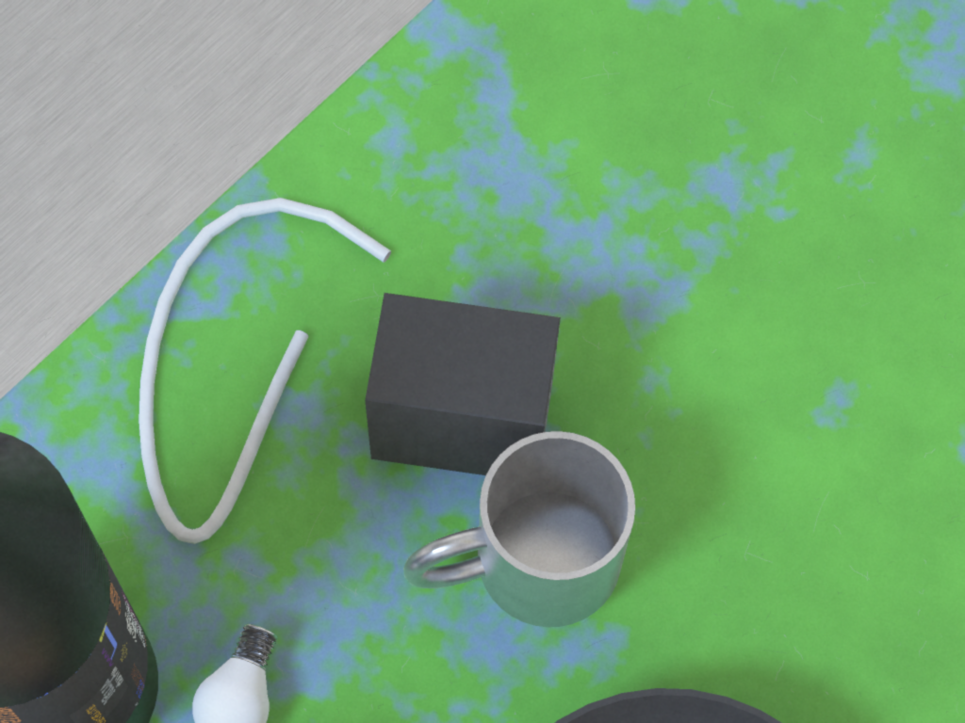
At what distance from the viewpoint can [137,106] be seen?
2.056m

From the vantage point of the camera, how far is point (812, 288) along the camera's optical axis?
3.585 ft

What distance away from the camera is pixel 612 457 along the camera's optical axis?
973 millimetres

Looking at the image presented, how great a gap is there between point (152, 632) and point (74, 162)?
1.077m

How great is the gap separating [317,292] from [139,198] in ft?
3.180

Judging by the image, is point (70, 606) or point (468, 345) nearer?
point (70, 606)

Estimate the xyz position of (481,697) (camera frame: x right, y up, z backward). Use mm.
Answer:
(-1, -154, -1017)

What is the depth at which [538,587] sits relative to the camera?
0.968m

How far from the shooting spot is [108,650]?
0.888 m

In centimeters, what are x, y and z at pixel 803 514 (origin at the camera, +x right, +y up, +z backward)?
(15.2, -7.2, -105.1)

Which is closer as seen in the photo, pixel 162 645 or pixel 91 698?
pixel 91 698

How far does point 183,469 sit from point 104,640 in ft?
0.622

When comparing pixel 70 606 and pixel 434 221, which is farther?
pixel 434 221

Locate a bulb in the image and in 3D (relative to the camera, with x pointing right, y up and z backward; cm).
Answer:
[237, 682], at (-10.9, -14.3, -98.6)

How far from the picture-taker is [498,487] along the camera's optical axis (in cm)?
100.0

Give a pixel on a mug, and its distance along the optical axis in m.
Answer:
(544, 527), 1.043 m

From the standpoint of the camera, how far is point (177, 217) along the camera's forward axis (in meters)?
2.016

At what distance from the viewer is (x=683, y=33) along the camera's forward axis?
1.143m

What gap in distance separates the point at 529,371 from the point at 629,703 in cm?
15.2
